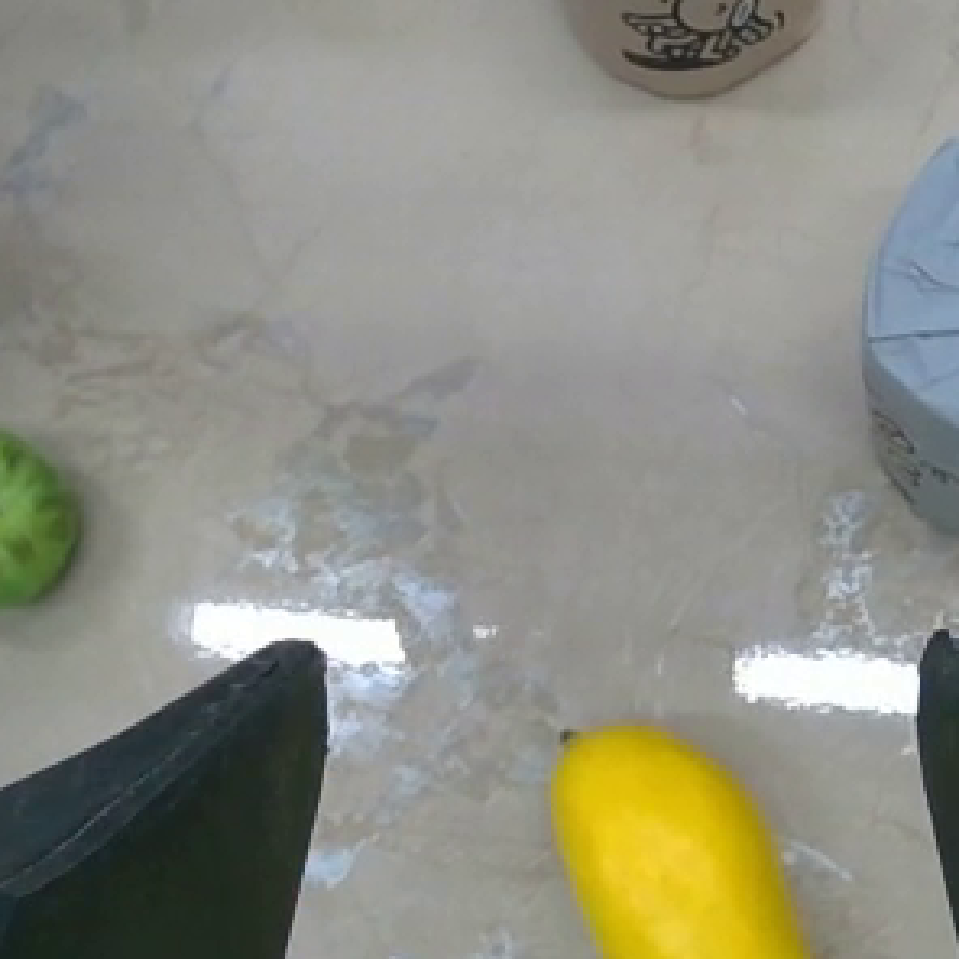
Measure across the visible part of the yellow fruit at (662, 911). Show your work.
Actual span ≈ 6.1 cm
Edges: (593, 937), (779, 869)
Span in the image = √((779 − 593)² + (937 − 869)²) = 198 px
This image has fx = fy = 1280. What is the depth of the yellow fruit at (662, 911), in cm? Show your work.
Depth = focal length × actual span ÷ span in the image = 1280 × 6.1 ÷ 198 = 39.4 cm
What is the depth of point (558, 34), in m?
0.542
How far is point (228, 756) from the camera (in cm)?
11.3
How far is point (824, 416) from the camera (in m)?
0.473
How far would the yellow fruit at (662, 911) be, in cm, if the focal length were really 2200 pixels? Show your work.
Depth = focal length × actual span ÷ span in the image = 2200 × 6.1 ÷ 198 = 67.8 cm
